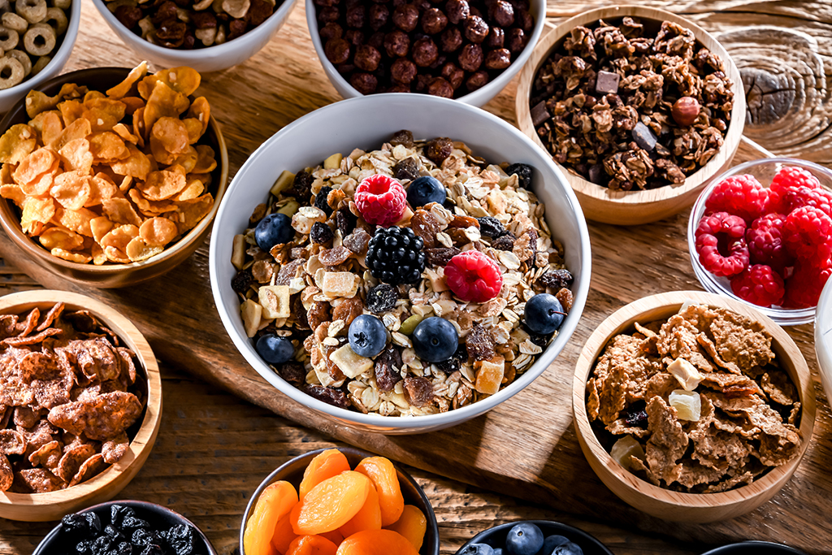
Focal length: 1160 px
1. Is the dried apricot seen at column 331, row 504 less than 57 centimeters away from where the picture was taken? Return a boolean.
true
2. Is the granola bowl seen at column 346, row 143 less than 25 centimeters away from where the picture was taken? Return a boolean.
false
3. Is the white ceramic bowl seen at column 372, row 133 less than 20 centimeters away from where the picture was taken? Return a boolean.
false
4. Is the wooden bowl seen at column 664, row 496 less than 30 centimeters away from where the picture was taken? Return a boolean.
false
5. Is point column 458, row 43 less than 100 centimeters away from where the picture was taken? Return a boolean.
true
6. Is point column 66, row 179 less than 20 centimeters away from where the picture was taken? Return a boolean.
false
